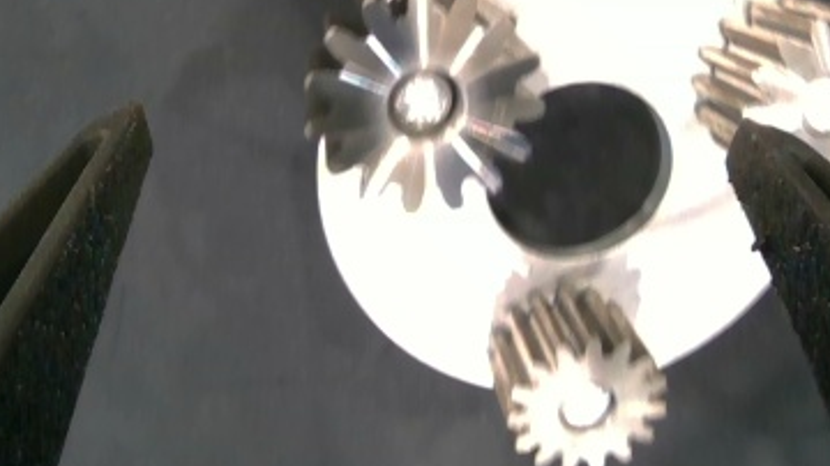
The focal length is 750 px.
**0.095 meters wide hole, the smaller gear seen at (579,381) pass or not
1: Yes
2: No**
1

**Which has the larger distance to the camera, the smaller gear seen at (579,381) or the straight-toothed gear seen at (416,109)?
1: the smaller gear
2: the straight-toothed gear**
1

